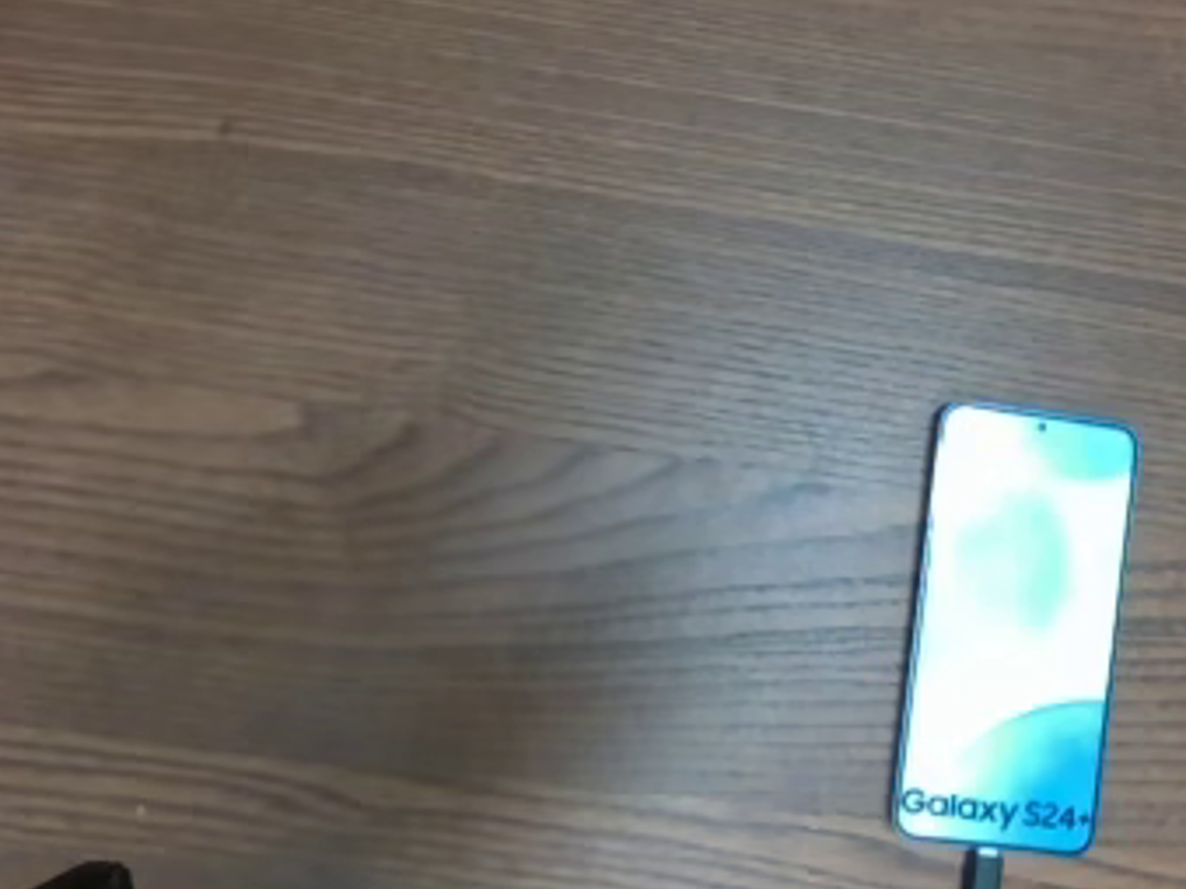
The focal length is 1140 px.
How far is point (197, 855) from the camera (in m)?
0.387
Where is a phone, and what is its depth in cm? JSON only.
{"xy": [1026, 533], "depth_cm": 41.2}
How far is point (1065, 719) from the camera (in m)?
0.412
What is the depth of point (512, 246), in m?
0.403
